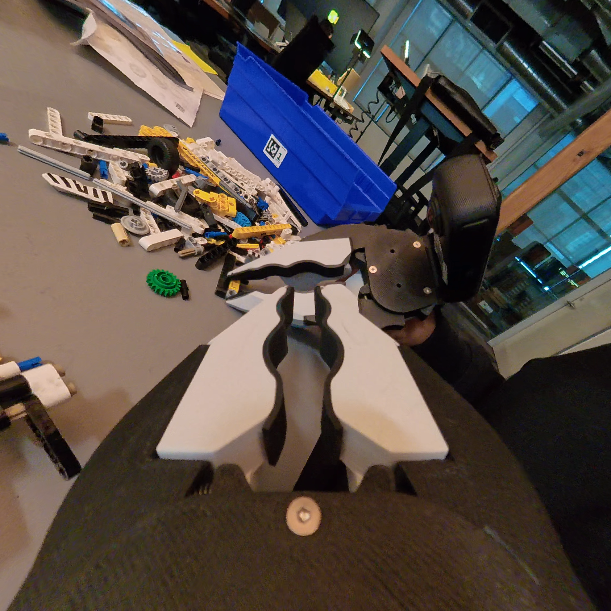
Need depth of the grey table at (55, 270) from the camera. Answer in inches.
7
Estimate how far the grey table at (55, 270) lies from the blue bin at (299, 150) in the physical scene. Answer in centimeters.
38
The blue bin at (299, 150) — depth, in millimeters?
448
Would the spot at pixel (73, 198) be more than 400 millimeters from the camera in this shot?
nope
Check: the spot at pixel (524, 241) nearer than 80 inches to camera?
nope
